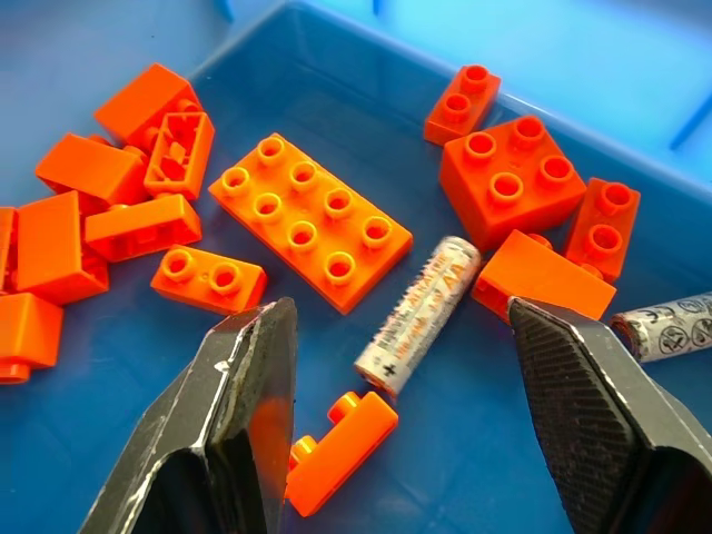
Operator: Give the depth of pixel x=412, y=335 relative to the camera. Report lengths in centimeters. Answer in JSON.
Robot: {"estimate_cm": 12}
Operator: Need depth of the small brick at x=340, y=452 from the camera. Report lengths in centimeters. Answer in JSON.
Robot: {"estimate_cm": 11}
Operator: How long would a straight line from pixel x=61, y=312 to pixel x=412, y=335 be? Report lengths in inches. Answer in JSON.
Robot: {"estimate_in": 4}
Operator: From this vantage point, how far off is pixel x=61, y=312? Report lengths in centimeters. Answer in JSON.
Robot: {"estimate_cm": 13}
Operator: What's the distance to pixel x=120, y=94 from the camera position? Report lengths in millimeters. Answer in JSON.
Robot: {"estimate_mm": 155}
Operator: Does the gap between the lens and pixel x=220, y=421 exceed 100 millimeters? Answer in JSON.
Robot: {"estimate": false}
